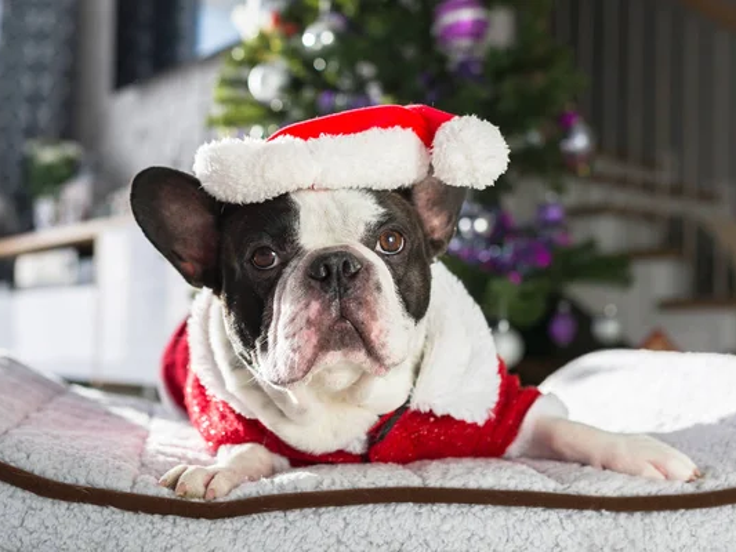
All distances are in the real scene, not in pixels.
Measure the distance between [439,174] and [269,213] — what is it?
211 millimetres

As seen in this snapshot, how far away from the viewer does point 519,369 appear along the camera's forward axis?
2403 millimetres

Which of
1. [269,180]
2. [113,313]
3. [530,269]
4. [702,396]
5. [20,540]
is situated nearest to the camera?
[20,540]

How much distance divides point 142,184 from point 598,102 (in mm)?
3631

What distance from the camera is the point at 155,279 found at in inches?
119

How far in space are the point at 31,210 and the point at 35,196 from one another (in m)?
0.31

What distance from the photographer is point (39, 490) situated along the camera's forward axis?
81cm

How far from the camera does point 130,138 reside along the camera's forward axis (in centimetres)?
435

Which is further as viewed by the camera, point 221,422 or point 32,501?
point 221,422

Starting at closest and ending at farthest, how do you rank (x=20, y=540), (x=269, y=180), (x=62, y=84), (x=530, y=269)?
(x=20, y=540)
(x=269, y=180)
(x=530, y=269)
(x=62, y=84)

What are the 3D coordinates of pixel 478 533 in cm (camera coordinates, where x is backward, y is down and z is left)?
(-80, 25, -11)

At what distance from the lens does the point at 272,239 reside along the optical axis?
1.00 meters

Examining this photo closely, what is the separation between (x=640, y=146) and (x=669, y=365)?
3.37m

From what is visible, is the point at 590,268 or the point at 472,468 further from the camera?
the point at 590,268

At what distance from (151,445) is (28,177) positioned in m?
3.92

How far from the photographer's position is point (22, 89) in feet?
15.5

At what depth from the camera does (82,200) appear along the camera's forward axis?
3.86 m

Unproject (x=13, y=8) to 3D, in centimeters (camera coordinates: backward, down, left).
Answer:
(-465, -150, 199)

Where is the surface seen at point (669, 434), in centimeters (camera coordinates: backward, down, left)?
(-108, 20, -39)

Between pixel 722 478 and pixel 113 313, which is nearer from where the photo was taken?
pixel 722 478

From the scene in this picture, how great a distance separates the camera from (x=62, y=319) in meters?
3.64

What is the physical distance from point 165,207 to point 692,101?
4.03m

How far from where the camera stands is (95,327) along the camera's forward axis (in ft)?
11.3
